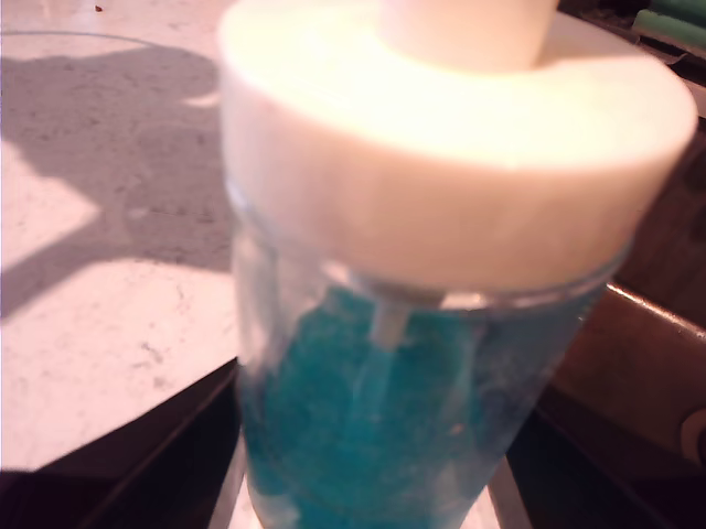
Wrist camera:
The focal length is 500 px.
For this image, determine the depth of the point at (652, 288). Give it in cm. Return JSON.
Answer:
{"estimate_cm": 51.7}
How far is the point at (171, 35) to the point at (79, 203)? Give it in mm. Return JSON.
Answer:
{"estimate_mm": 208}
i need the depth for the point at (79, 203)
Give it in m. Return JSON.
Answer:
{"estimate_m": 0.213}
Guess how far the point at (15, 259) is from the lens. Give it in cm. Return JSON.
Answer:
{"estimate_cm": 18.5}
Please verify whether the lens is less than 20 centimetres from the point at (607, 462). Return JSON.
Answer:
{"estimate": true}
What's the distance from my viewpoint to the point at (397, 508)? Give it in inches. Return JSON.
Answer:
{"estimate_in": 3.6}
